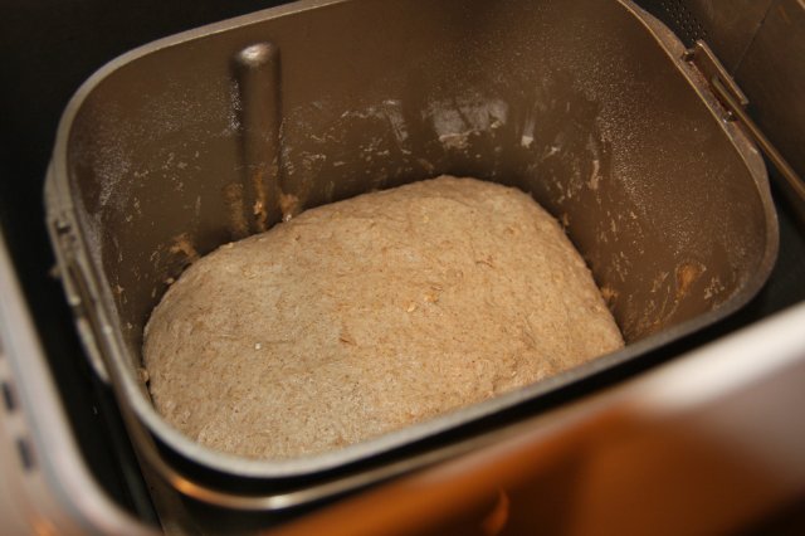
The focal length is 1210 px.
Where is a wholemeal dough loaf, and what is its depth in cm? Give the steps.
Pixel: (370, 317)
Opposite edges: (147, 370), (585, 268)
Size in the image = sqrt((585 - 147)**2 + (370 - 268)**2) = 450 px
Actual size ~ 16.5 cm
Distance = focal length * actual size / size in the image = 1210 * 16.5 / 450 = 44.4 cm
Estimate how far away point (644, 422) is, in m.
0.31
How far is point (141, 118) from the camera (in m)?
0.42
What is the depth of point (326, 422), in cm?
42.2
